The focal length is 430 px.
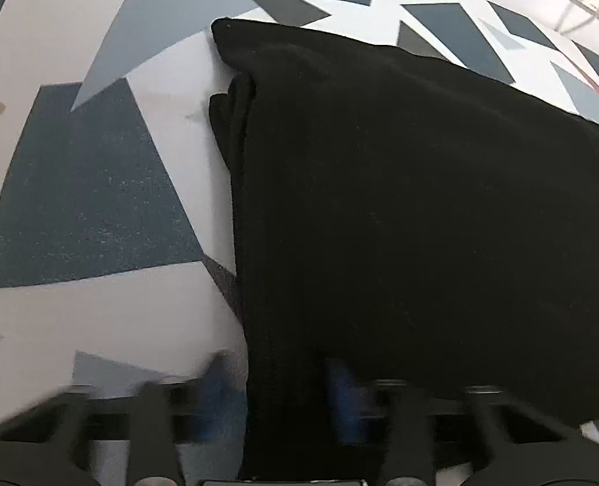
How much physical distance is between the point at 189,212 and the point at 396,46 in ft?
0.656

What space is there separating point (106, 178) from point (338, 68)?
0.146m

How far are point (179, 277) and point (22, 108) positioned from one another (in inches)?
5.74

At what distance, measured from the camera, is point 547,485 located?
0.054 m

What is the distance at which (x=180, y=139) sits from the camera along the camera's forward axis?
0.215m

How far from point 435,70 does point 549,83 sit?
20.9 cm

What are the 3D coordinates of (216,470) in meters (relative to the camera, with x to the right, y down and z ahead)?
(-0.030, 0.084, 0.140)

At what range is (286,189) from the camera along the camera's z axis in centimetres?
19.1

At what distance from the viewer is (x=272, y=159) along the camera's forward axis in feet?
0.644

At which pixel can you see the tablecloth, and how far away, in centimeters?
(94,202), 18.7 centimeters

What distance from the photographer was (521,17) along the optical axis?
1.512ft

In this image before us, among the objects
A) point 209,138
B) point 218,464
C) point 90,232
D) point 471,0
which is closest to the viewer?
point 218,464

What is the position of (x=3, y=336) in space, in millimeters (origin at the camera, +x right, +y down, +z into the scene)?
(-125, 39, 147)

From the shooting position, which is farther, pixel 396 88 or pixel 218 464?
pixel 396 88

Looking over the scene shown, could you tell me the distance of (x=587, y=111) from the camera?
387mm

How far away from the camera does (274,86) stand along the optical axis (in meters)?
0.214

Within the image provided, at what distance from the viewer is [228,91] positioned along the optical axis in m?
0.240

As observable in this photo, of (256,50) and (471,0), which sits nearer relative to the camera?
(256,50)

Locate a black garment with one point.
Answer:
[420, 202]
